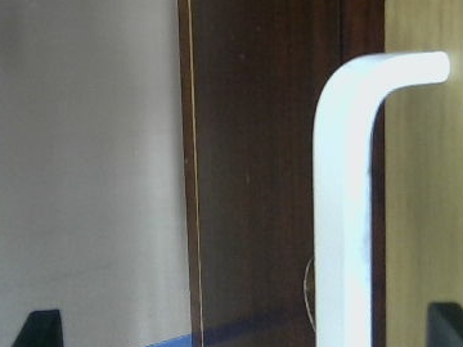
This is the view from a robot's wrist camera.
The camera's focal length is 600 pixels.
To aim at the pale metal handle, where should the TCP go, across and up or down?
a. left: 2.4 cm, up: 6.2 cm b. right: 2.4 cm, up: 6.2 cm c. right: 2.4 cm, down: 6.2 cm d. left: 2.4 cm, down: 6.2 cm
b. right: 2.4 cm, up: 6.2 cm
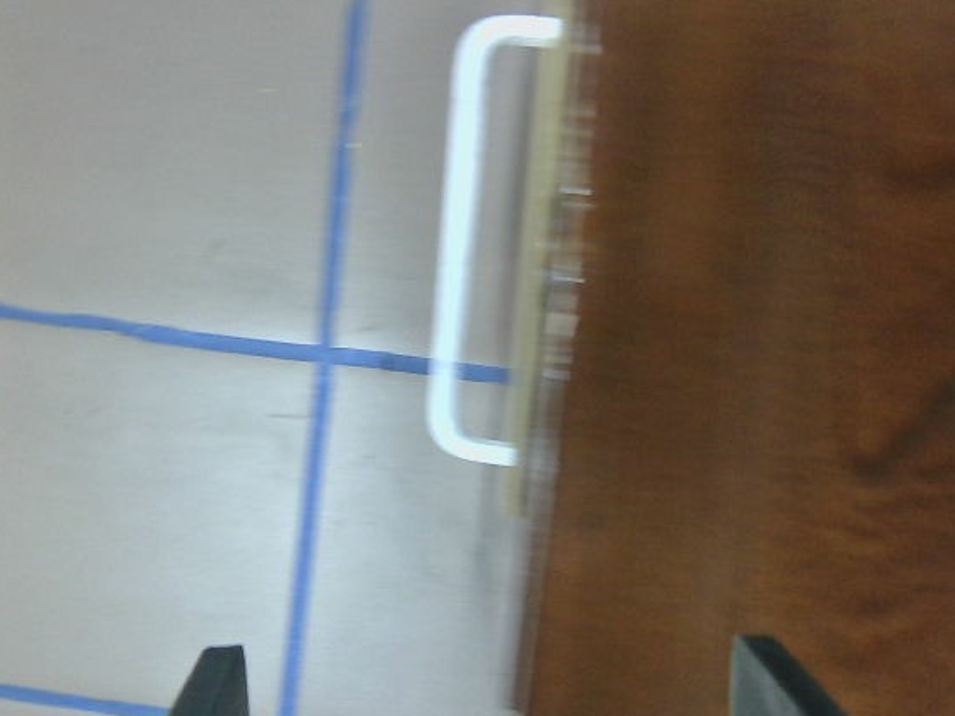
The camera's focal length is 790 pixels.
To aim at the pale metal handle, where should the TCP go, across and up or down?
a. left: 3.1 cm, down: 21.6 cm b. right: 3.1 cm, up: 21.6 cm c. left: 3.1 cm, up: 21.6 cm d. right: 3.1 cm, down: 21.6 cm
b. right: 3.1 cm, up: 21.6 cm
